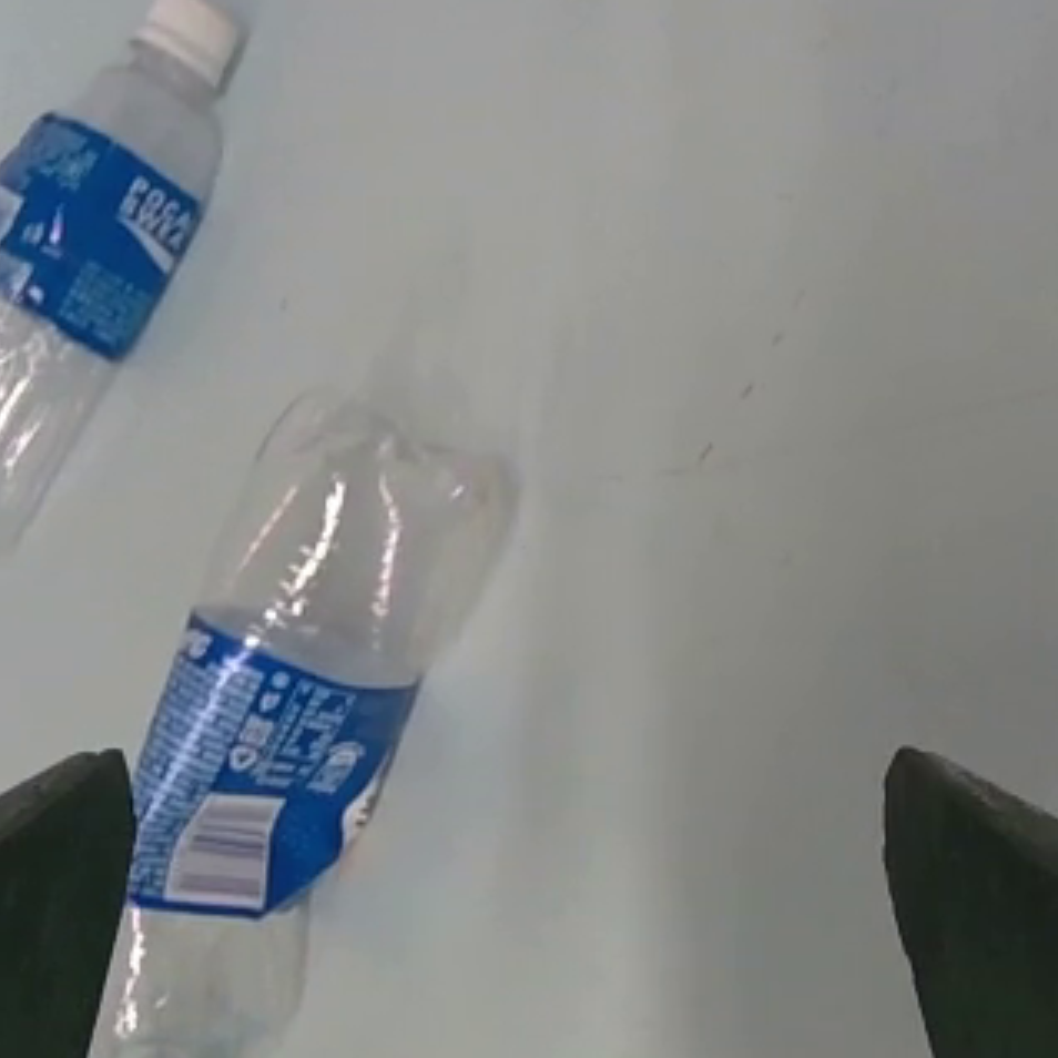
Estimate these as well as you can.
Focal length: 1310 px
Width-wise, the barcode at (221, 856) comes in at twenty-four millimetres.
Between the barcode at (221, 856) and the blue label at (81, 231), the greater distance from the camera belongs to the blue label.
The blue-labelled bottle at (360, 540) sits three hundred thirty-one millimetres from the camera.
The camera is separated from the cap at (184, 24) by four hundred forty-two millimetres.
